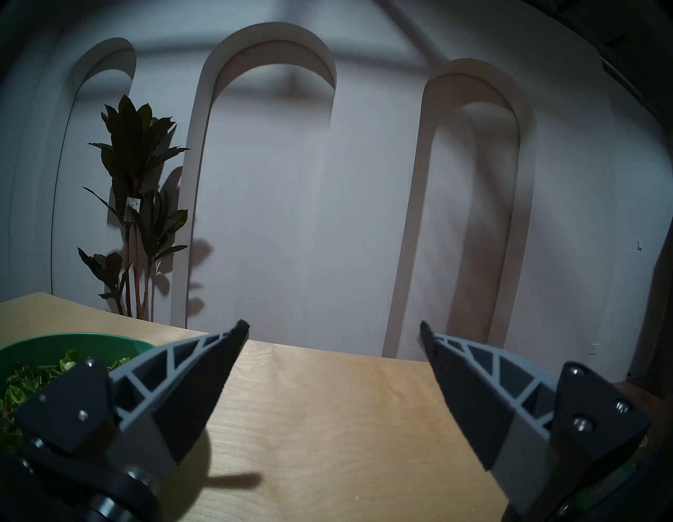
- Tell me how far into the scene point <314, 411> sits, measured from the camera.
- Roughly 33.3 centimetres.
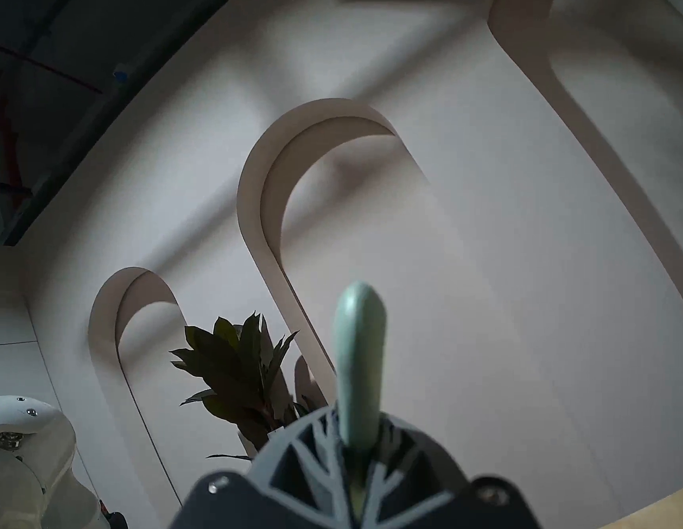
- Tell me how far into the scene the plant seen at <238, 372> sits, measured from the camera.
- Roughly 140.6 centimetres.
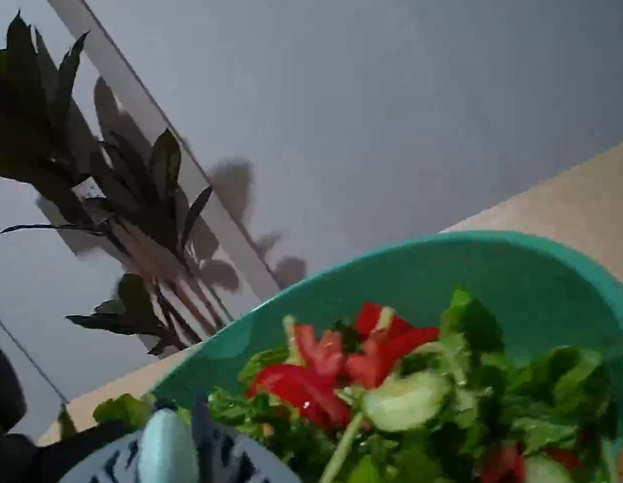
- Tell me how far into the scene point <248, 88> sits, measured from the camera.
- Roughly 150.6 centimetres.
